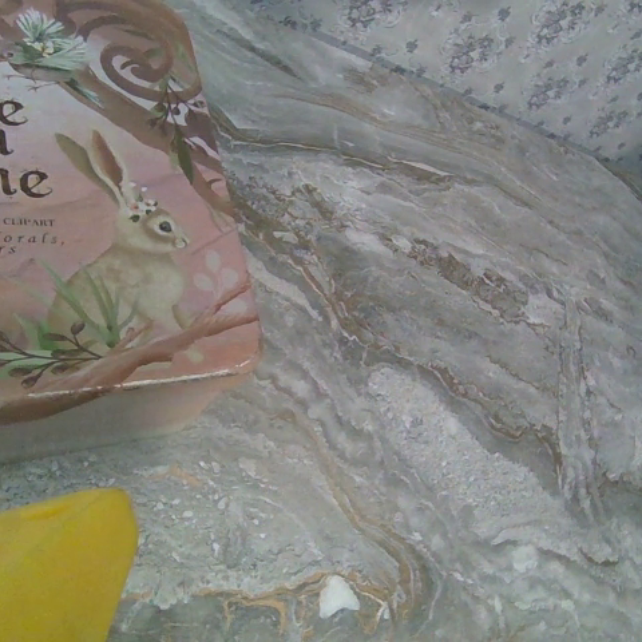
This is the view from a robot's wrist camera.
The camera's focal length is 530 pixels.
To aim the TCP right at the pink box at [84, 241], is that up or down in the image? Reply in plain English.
I'd say up.

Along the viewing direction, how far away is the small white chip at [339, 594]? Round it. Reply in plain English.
Estimated at 25 cm.

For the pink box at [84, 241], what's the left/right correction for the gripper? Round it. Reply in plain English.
Should be 10 cm to the left.

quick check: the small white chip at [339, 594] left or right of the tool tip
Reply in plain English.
From what I can see, left.

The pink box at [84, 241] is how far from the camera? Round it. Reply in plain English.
17 cm from the camera.

